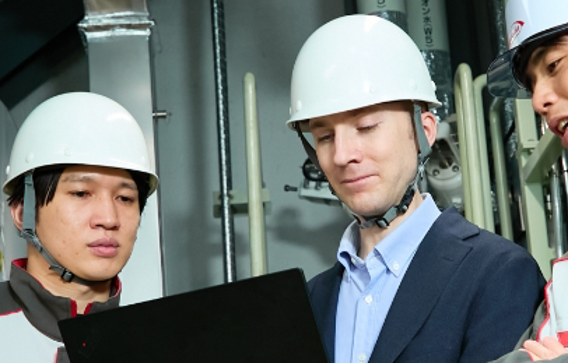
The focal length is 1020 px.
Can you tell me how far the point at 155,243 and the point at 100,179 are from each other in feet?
4.25

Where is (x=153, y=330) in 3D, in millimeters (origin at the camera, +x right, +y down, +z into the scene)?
(-168, 192, 1329)

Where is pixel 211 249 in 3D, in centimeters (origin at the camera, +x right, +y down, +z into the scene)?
(-31, 29, 438)

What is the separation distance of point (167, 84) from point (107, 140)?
2.59 m

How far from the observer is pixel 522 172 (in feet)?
11.8

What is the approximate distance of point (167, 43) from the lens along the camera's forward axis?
4648mm

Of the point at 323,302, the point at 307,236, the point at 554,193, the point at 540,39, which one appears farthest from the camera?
the point at 307,236

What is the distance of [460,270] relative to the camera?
1611 millimetres

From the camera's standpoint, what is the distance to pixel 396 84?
6.06ft

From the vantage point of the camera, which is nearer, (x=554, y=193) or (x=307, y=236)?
(x=554, y=193)

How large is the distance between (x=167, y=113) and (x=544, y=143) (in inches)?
56.9

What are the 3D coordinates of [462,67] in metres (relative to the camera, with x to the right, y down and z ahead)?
(0.59, -0.38, 3.40)

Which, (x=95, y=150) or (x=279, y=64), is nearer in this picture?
(x=95, y=150)

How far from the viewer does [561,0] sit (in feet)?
4.96

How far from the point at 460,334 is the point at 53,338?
2.52 ft

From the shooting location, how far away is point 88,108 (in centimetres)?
210

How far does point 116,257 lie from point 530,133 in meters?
2.03

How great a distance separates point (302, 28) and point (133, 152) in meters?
2.71

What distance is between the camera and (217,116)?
13.4ft

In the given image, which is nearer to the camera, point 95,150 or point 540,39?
point 540,39

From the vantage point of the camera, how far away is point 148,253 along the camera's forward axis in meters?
3.30

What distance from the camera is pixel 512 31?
1.59 metres

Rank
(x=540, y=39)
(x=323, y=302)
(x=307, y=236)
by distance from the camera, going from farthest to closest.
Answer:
1. (x=307, y=236)
2. (x=323, y=302)
3. (x=540, y=39)
